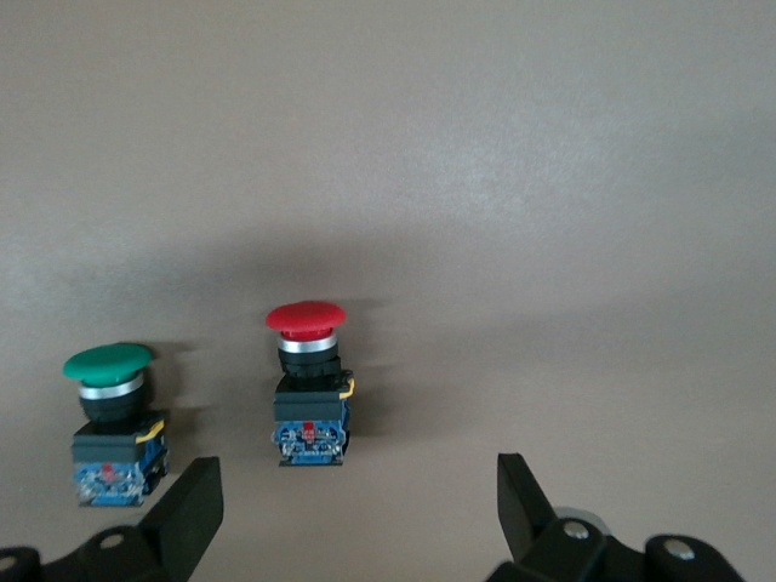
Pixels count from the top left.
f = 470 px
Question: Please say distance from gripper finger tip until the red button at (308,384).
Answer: 7.5 centimetres.

